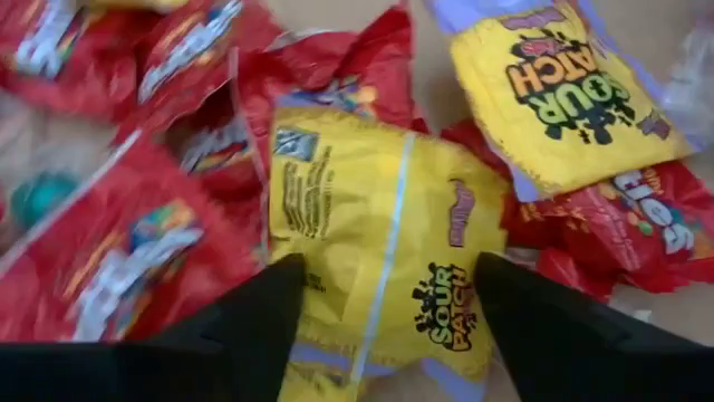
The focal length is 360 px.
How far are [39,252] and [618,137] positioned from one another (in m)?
0.167

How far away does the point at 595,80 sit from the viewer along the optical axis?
0.104 metres

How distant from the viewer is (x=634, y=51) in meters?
0.124

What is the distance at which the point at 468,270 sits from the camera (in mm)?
99

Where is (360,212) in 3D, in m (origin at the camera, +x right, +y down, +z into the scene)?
(0.000, 0.003, 0.090)

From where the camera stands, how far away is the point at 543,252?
99 mm

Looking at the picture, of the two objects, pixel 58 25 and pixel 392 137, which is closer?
pixel 392 137

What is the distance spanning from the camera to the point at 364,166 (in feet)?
0.301

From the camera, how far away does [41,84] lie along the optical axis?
0.452 feet

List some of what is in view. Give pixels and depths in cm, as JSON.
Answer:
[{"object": "yellow packet", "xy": [385, 251], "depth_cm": 9.1}]

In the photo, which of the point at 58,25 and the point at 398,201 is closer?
the point at 398,201

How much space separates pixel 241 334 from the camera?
6.3cm

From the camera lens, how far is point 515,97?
9.9 cm

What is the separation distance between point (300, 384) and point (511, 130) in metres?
0.090

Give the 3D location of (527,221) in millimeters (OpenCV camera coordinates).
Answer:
(46, 5, 99)

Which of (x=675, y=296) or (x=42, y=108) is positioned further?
(x=42, y=108)

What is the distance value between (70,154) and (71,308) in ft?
0.273
